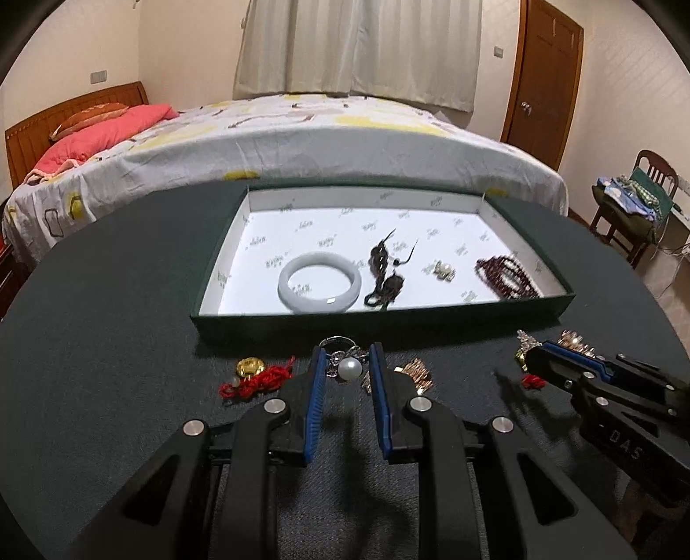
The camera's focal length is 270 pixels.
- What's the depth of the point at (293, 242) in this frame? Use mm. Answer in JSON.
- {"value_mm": 276}
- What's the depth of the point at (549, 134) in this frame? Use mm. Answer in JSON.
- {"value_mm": 1629}
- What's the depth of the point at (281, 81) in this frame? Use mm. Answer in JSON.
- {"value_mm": 1418}
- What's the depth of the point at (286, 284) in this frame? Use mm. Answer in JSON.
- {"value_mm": 216}
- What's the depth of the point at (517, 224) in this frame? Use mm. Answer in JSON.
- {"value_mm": 281}
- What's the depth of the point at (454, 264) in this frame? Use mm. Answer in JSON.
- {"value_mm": 264}
